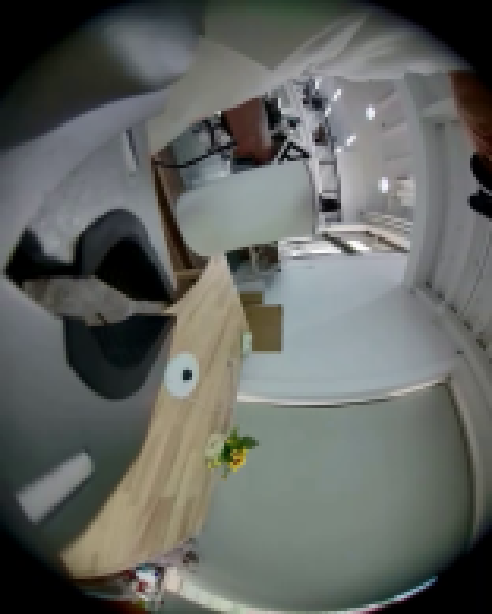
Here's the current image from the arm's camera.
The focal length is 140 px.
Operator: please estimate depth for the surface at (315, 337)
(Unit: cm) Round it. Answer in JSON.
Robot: {"estimate_cm": 117}
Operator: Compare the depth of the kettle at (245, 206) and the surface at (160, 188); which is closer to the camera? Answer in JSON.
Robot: {"estimate": "kettle at (245, 206)"}
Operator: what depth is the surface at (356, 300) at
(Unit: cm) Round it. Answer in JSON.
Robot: {"estimate_cm": 140}
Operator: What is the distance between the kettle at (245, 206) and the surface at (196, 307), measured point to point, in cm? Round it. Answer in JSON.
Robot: {"estimate_cm": 44}
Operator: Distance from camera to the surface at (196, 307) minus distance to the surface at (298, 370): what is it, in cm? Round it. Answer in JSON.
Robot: {"estimate_cm": -43}
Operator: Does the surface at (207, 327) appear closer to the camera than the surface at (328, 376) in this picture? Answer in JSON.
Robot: {"estimate": true}
